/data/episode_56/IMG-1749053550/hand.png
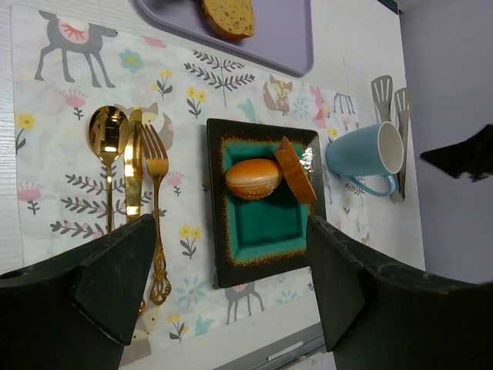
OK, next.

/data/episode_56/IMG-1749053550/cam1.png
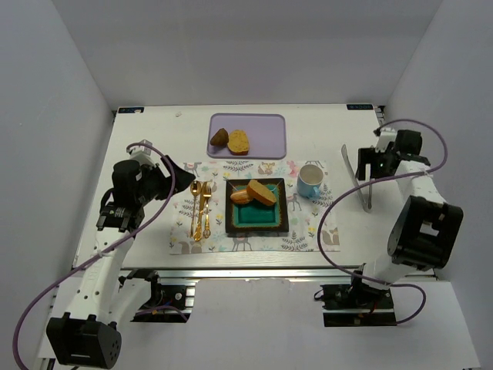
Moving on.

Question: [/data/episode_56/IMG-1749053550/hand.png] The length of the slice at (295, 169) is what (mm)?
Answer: 94

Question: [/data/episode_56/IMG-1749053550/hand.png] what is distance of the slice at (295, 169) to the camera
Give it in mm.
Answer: 367

